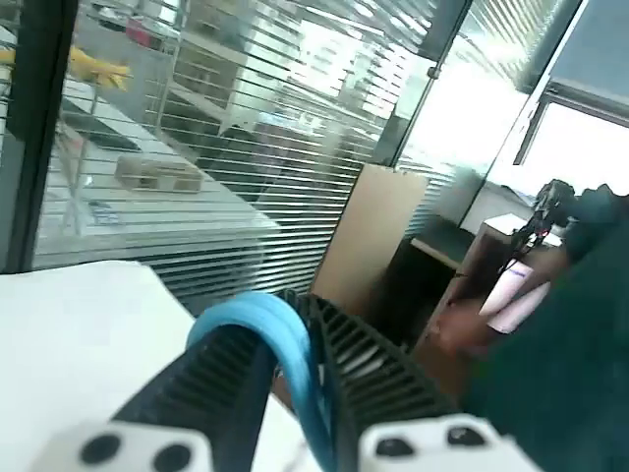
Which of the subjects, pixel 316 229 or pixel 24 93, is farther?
pixel 316 229

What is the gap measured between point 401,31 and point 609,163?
41.06 inches

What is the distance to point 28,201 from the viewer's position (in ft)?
1.912

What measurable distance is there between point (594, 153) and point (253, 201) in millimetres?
1356

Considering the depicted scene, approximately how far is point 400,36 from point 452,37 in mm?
231

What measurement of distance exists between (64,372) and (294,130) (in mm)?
688

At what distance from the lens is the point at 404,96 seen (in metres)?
1.238

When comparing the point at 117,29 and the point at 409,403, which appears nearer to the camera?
the point at 409,403

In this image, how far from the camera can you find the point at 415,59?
46.97 inches

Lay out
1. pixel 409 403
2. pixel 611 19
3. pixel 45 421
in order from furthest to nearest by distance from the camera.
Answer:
pixel 611 19, pixel 45 421, pixel 409 403

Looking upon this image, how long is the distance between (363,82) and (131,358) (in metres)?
0.826

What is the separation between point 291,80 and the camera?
3.098 ft

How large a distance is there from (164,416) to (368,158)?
120.7 centimetres

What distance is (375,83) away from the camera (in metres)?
1.130

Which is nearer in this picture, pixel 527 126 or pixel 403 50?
pixel 403 50

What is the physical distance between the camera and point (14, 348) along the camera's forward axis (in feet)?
1.702

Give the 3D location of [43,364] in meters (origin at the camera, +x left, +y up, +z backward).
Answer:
(0.325, -0.148, -0.515)

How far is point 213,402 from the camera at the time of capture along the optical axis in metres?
0.089

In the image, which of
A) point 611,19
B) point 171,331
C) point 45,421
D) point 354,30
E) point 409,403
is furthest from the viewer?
point 611,19

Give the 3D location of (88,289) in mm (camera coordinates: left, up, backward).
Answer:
(355, -80, -671)

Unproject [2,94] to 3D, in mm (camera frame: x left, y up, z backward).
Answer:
(371, 163, -509)

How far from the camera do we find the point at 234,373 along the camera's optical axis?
0.098 m

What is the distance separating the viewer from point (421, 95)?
1.289 metres
